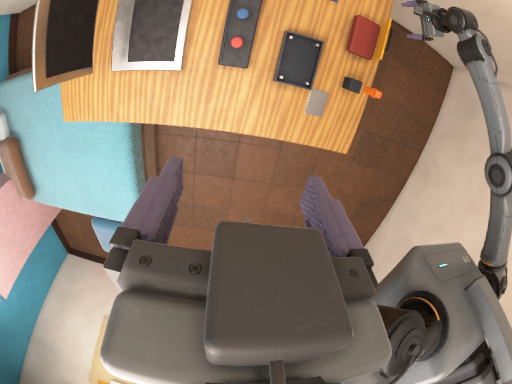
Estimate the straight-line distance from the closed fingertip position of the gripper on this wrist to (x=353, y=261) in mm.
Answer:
101

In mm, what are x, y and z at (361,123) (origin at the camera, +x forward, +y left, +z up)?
(1635, -941, 611)

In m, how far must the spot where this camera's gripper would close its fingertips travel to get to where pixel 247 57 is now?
0.74

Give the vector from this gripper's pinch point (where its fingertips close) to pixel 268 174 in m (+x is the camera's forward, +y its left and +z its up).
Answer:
(1.753, -0.123, 0.152)

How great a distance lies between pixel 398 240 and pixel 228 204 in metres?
2.04

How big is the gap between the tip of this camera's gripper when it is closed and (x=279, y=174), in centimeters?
178.0

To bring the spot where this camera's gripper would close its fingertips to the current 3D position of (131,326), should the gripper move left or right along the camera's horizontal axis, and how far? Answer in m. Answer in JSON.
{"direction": "left", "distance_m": 0.026}

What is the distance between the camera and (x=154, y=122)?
0.84 m

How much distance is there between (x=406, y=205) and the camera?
201.3 cm

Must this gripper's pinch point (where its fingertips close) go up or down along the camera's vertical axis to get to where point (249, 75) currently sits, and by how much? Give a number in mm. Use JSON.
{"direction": "up", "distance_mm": 465}

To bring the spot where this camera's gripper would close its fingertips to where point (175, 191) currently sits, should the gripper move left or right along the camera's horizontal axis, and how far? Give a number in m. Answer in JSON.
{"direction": "left", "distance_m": 0.046}

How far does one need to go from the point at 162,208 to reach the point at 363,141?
2.01 metres

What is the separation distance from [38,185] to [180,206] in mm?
1612

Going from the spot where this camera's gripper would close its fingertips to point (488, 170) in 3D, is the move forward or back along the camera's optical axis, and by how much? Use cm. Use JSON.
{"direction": "forward", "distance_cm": 10.4}

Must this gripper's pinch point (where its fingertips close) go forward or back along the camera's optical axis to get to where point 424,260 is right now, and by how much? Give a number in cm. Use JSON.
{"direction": "forward", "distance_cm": 13.5}

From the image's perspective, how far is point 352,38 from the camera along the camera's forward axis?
62.3 cm

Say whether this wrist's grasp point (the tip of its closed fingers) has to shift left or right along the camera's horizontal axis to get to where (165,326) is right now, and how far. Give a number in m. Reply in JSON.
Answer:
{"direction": "left", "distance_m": 0.017}

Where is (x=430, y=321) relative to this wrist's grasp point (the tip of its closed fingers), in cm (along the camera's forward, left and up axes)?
(3.1, -26.6, -19.9)

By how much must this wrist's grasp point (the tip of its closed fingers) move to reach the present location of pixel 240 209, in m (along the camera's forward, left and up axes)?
(1.984, 0.151, -0.188)

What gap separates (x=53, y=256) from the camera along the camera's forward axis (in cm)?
203.9
